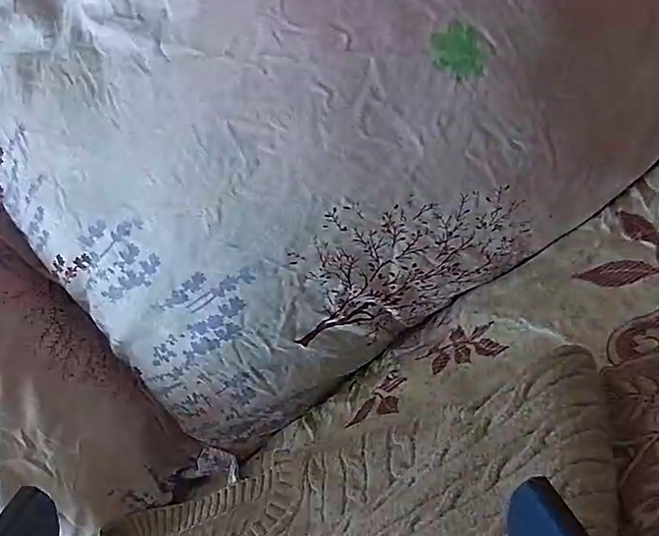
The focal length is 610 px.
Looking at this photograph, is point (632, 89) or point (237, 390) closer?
point (632, 89)

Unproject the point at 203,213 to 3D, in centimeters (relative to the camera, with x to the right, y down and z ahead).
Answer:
(-6.1, -2.7, 29.1)

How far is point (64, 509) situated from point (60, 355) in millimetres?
122

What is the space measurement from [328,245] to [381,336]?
7.5 cm

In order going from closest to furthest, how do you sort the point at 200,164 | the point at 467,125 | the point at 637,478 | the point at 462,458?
the point at 637,478 → the point at 462,458 → the point at 467,125 → the point at 200,164

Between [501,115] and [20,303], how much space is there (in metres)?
0.337

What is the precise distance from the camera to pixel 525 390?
0.195 meters

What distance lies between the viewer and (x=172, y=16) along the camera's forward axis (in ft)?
0.832

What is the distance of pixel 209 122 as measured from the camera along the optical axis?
0.267m

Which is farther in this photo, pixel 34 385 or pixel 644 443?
pixel 34 385

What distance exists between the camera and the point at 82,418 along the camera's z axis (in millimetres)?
387

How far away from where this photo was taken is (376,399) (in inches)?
12.54

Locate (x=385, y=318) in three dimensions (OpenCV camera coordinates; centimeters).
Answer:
(3.0, 2.7, 32.5)

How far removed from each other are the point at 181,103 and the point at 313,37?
71 mm

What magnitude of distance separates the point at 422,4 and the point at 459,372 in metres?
0.165

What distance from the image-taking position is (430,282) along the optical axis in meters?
0.303

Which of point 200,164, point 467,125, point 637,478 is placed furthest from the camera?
point 200,164

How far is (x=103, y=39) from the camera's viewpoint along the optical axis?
277 millimetres

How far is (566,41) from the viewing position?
0.228 metres

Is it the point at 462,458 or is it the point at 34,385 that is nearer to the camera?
the point at 462,458

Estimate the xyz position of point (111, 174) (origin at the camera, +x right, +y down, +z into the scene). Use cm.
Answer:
(-11.5, -5.1, 30.5)

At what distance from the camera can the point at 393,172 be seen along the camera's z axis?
26.1cm

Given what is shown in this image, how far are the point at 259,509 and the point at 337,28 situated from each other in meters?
0.255
